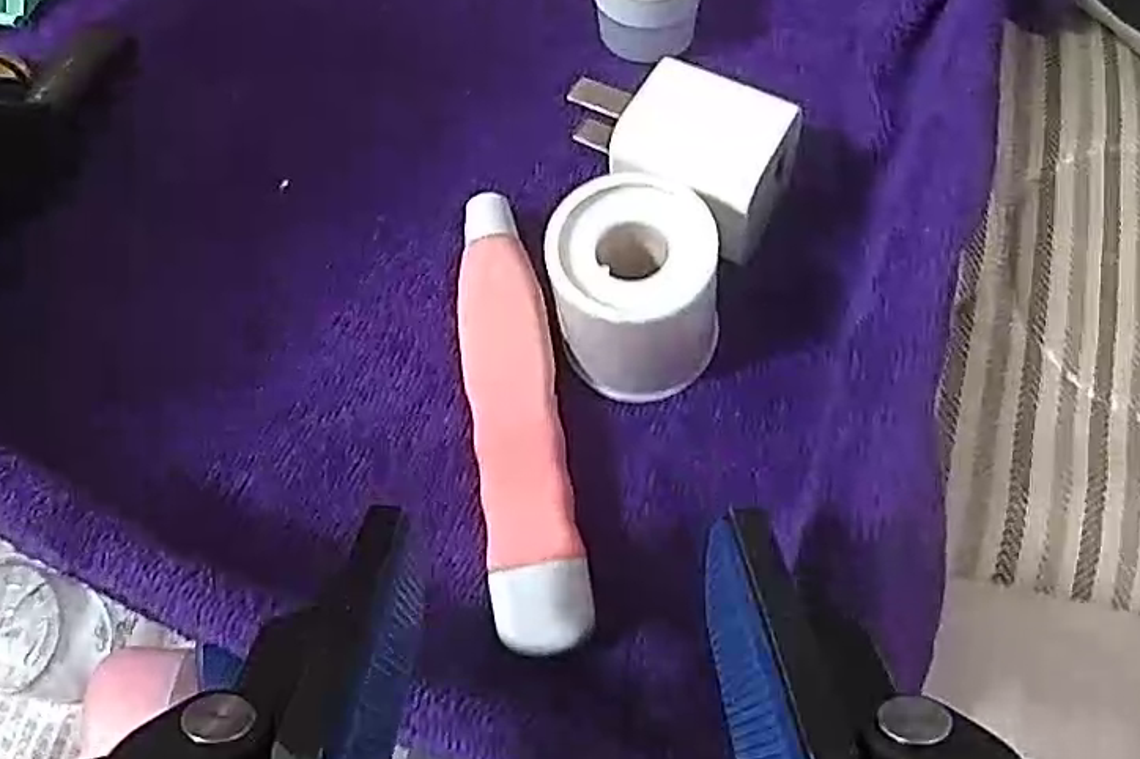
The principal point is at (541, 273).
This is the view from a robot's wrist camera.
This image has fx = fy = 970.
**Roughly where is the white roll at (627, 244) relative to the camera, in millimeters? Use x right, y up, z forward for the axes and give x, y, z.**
10, 7, 164

